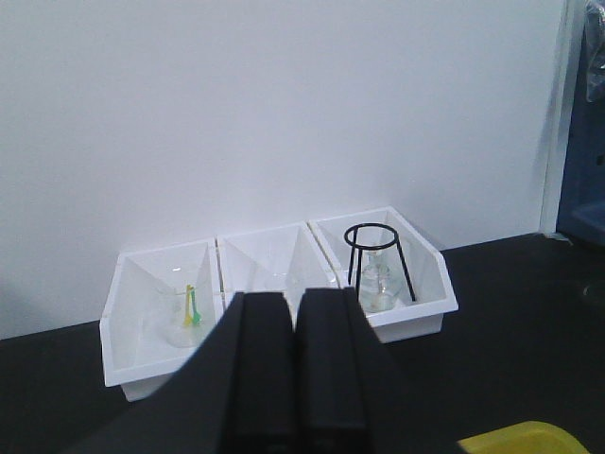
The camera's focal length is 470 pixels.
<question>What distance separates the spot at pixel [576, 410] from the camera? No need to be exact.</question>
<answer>55 centimetres</answer>
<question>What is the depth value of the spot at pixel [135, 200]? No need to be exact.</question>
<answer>74 centimetres</answer>
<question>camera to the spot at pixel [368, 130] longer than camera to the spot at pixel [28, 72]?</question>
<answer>yep</answer>
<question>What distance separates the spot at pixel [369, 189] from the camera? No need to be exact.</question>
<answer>82 centimetres</answer>
